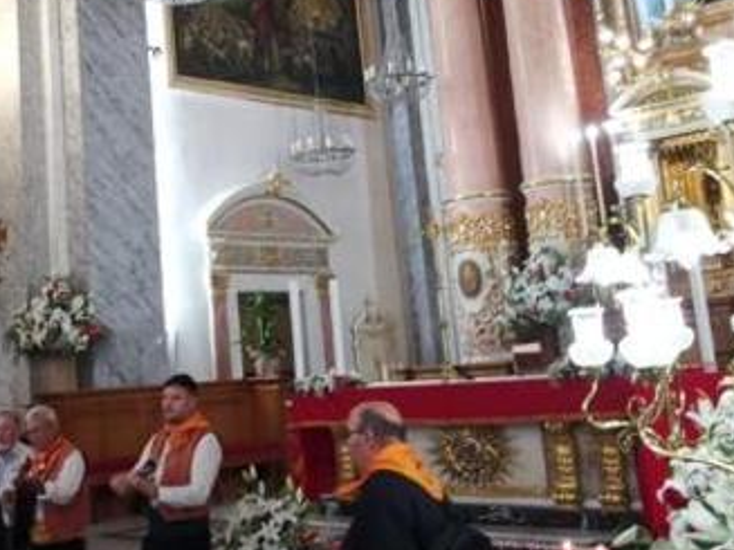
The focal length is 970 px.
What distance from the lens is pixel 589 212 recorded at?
11.1 metres

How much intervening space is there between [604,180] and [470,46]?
7.20 ft

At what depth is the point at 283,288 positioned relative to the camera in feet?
38.2

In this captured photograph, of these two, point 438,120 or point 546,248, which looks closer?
point 546,248

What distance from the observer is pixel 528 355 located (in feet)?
27.6

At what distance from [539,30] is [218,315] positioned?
483 centimetres

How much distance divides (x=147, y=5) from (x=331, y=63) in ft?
10.1

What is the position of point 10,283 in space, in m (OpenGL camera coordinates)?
(-3.53, -0.09, -9.16)

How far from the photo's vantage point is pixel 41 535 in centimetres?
504

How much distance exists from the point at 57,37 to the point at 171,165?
188 cm

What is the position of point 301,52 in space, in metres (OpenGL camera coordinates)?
(-0.87, 2.84, -12.45)

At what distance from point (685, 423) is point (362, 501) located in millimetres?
2260

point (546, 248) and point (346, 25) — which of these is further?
point (346, 25)

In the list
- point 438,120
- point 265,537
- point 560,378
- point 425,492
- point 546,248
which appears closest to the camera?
point 425,492

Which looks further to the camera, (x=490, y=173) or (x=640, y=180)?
(x=490, y=173)

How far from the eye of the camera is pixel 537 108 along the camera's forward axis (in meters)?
11.4

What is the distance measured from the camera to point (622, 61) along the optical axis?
11509 millimetres

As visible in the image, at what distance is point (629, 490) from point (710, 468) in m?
3.35

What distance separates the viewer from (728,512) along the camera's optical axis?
2409mm

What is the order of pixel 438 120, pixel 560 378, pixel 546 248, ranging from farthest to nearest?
pixel 438 120 > pixel 546 248 > pixel 560 378

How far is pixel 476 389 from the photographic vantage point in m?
6.19

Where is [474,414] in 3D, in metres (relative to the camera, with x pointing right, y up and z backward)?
(0.62, -0.86, -6.21)

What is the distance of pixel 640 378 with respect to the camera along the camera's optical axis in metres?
4.86
